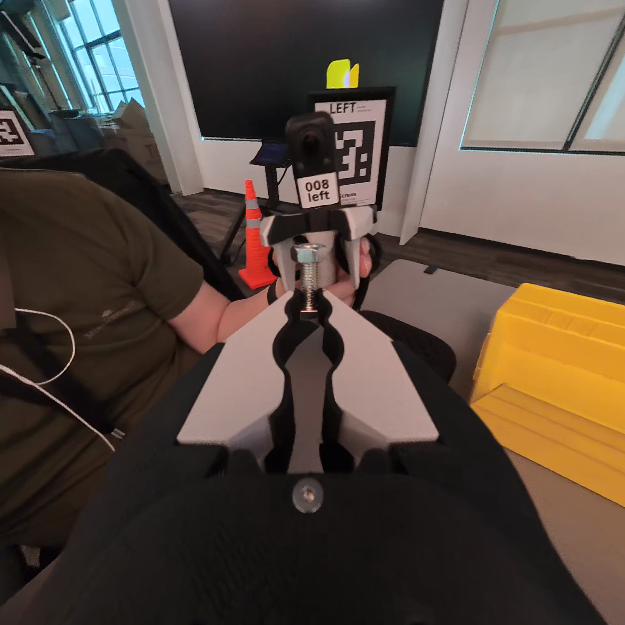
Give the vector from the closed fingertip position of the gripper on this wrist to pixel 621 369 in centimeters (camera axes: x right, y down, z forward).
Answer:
(40.7, 8.9, 19.2)

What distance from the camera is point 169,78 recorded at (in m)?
3.53

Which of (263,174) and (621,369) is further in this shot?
(263,174)

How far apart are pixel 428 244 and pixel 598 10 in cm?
161.0

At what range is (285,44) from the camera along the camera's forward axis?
50.41 inches

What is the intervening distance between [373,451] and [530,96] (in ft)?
9.47

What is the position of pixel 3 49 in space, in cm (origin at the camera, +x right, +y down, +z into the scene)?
(-418.6, -356.8, 355.5)

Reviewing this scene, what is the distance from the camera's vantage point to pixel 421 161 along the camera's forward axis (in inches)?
84.62

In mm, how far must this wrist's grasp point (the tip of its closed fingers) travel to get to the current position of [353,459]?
222

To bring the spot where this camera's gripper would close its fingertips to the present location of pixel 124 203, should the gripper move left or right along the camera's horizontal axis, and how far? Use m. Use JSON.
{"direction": "left", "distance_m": 0.255}

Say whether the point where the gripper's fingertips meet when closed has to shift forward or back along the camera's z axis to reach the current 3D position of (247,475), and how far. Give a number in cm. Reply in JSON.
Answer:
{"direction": "back", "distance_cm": 9.9}

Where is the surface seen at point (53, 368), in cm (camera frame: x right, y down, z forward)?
(-27.1, 5.8, 27.4)

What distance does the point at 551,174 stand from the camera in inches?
77.55

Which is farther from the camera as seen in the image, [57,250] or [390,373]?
[57,250]

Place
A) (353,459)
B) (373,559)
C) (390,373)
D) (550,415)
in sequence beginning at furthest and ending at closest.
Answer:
1. (353,459)
2. (550,415)
3. (390,373)
4. (373,559)

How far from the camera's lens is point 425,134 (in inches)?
80.69

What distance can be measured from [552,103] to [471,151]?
515mm

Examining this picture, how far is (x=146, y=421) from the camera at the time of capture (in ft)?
0.22

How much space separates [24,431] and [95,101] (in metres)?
6.25

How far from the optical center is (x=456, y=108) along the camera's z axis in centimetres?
211.9

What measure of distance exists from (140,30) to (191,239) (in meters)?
4.45

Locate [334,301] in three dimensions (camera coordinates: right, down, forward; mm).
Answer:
(10, -5, 119)

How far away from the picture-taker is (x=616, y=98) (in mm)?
1687

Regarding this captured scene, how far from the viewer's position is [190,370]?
8.3 cm

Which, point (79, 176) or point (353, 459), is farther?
point (79, 176)

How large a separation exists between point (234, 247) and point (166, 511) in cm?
267.6

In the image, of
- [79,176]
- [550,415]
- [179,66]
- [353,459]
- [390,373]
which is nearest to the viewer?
[390,373]
